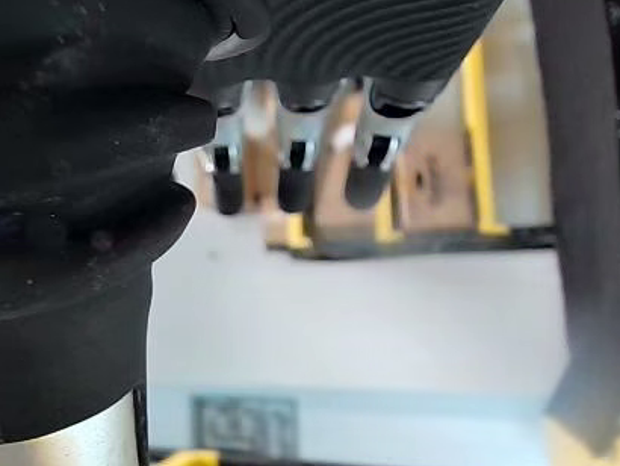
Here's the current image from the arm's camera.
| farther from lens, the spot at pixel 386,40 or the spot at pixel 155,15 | The spot at pixel 386,40 |
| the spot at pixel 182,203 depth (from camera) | 7.0 centimeters |
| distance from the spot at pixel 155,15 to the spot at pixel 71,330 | 4.4 centimeters |
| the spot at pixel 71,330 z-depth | 6.3 centimeters |
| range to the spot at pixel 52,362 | 6.3 centimeters |
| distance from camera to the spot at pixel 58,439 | 7.0 centimeters |
